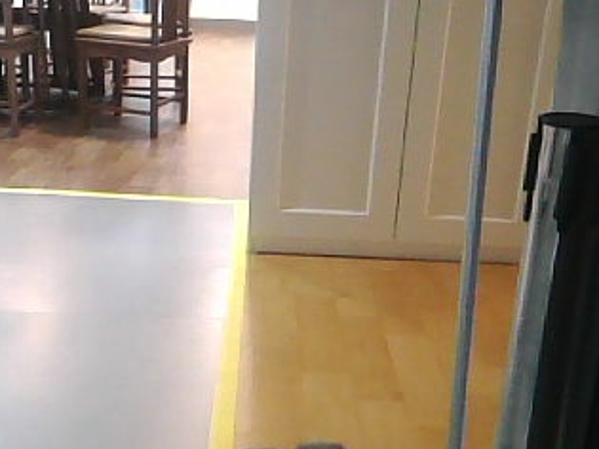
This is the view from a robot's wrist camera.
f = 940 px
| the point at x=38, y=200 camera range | 3.32 metres |
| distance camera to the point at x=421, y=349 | 2.36 metres |
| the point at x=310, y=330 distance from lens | 2.46 metres |
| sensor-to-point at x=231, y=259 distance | 2.87 metres |
